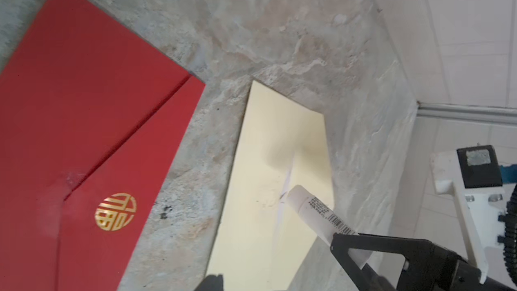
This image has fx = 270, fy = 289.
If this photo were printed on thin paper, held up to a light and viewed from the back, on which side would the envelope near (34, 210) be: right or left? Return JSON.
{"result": "right"}
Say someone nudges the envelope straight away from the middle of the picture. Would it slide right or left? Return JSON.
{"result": "left"}
